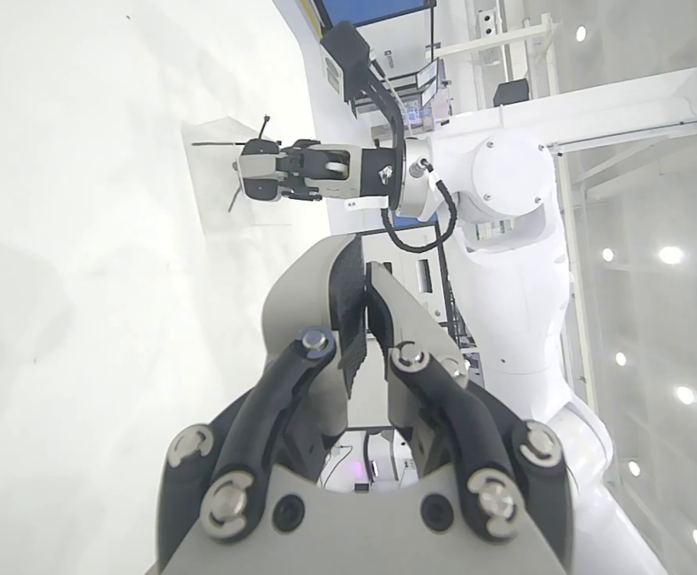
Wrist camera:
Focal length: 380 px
**Question:** What's the depth to the surface at (653,125), in feet?
**Answer:** 9.1ft

**Question:** What's the depth to the surface at (599,212), in feet?
**Answer:** 13.7ft

**Question:** What's the depth to the surface at (307,102), in feet?
**Answer:** 2.0ft

**Question:** What's the depth to the surface at (685,15), in feet?
**Answer:** 8.7ft

**Question:** What's the depth to the surface at (630,385), in feet?
**Answer:** 13.4ft

**Question:** What's the depth to the surface at (651,208), in feet?
**Answer:** 11.4ft

**Question:** Distance of the surface at (599,212) relative to the surface at (685,15), in feet?
**Answer:** 6.8ft

**Question:** Give me the range from the camera to the surface at (693,335). (Unit: feet)
**Answer:** 10.6ft

